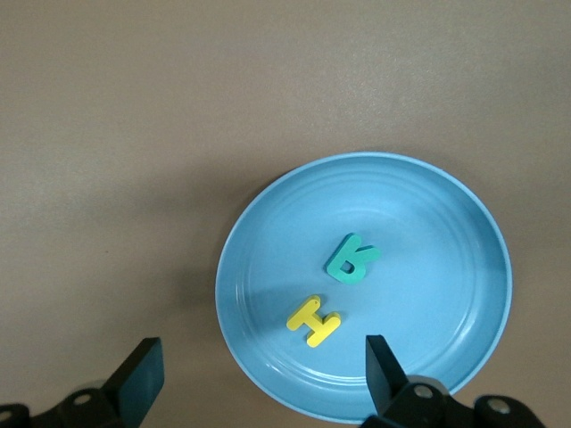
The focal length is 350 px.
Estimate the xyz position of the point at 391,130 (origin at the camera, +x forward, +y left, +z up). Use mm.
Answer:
(229, -69, 57)

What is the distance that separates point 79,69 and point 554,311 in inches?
14.84

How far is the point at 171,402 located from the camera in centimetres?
28.4

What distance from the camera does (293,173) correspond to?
0.696 feet

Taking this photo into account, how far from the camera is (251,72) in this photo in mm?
226

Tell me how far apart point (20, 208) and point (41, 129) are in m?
0.061

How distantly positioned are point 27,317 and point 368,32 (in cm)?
32.9

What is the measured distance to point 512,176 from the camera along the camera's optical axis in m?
0.232

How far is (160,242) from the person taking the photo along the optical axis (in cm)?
25.4

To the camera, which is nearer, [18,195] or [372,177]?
[372,177]

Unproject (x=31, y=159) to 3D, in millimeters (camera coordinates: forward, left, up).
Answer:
(245, 183, 40)

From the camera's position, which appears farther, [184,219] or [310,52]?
[184,219]

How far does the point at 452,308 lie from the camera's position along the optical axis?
24.7cm

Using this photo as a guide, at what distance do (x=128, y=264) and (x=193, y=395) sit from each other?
0.121 meters

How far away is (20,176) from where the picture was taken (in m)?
0.247

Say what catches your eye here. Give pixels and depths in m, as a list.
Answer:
- blue plate [446, 259]: 0.241 m

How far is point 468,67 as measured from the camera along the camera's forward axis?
0.717 feet
